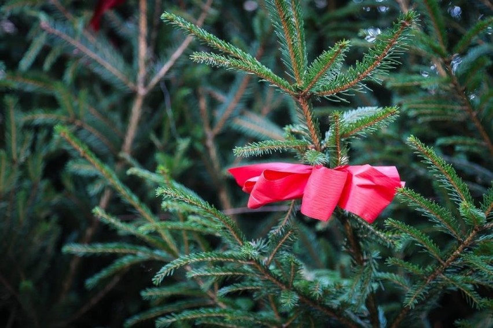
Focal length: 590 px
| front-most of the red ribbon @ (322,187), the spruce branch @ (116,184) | The red ribbon. |
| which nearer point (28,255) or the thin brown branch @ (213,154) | Point (28,255). |
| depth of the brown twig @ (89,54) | 34.1 inches. |
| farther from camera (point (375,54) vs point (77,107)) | Point (77,107). |
